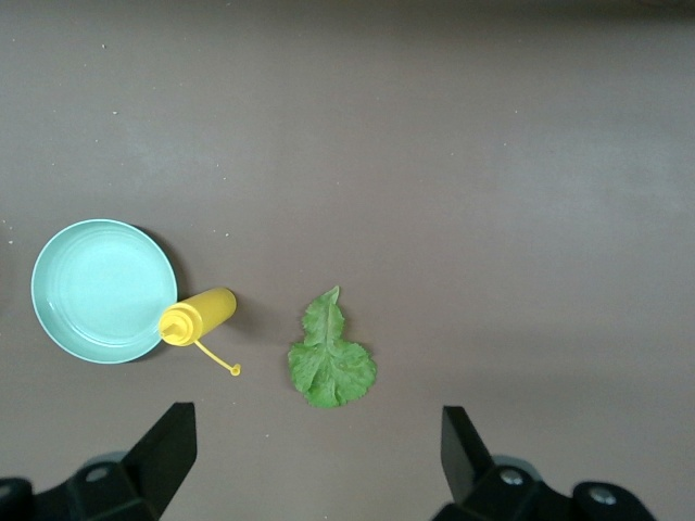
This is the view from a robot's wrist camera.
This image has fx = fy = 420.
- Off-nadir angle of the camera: 5 deg
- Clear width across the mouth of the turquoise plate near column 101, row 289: 184 millimetres
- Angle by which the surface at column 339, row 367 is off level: 9 deg
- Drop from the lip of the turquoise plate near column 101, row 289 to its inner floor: 19 millimetres
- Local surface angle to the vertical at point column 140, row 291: 87 deg
